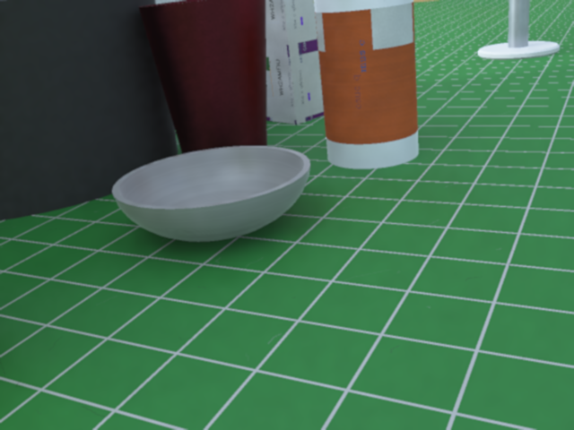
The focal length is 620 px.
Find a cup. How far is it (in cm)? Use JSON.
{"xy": [212, 70], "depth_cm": 35.4}
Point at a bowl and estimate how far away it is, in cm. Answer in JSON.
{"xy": [213, 185], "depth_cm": 33.6}
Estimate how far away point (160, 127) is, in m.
0.41
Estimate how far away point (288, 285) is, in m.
0.24
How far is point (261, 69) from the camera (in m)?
0.38
